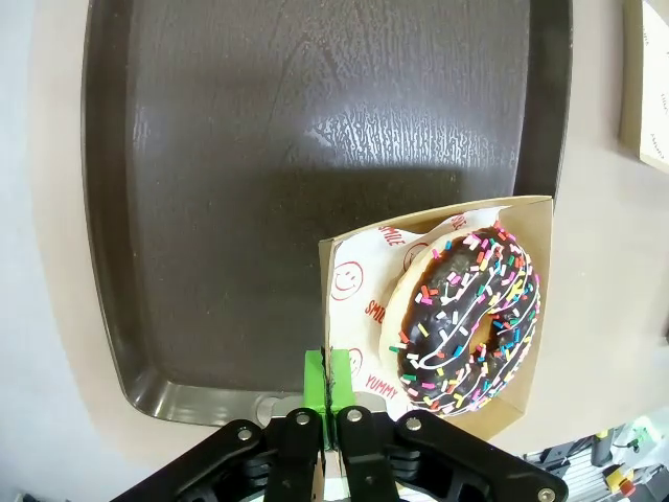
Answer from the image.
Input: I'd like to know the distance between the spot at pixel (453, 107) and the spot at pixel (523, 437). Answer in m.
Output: 0.333m
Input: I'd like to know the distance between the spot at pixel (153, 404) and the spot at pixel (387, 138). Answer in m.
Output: 0.253m
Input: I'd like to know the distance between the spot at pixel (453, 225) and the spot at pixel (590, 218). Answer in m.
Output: 0.171m
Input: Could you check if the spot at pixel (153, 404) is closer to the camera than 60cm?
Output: yes
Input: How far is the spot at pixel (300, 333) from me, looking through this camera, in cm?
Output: 25.6cm
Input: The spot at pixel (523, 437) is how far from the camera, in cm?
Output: 33.2cm
